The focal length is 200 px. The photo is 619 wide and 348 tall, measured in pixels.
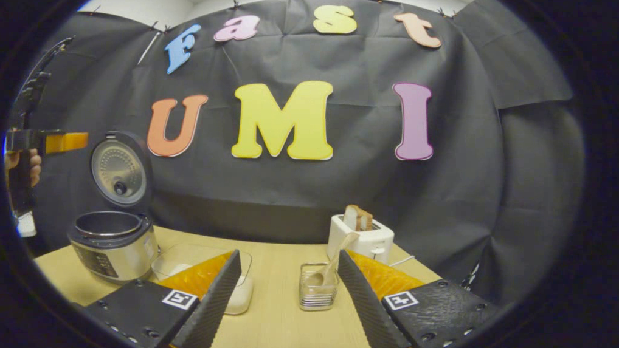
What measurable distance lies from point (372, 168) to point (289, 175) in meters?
0.273

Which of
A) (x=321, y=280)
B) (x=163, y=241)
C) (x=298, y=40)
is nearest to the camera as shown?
(x=321, y=280)

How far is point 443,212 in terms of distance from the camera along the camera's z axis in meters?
0.624

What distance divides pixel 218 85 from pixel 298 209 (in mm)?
634

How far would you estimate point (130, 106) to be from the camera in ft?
2.132

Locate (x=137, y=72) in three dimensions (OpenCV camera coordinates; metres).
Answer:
(-0.948, -0.686, 0.660)

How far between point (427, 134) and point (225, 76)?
2.619 ft

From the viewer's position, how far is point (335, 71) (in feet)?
2.085

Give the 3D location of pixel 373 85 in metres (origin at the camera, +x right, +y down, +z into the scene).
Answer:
(0.230, -0.350, 0.618)

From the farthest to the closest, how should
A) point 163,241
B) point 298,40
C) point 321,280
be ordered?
point 298,40, point 163,241, point 321,280

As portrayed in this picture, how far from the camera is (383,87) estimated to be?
1.997ft

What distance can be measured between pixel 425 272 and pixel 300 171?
21.71 inches

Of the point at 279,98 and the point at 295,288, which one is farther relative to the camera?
the point at 279,98

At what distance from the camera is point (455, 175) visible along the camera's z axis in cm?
60.2

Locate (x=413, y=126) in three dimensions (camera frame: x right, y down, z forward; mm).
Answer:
(350, -183, 589)

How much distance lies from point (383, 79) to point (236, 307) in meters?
0.853

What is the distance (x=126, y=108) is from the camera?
0.645 metres

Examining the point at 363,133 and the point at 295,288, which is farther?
the point at 363,133

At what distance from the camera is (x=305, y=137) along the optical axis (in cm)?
64.3

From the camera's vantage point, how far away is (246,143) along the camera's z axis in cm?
66.2

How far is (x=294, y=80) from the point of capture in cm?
64.7

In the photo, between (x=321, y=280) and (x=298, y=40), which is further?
(x=298, y=40)

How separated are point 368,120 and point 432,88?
1.006 feet
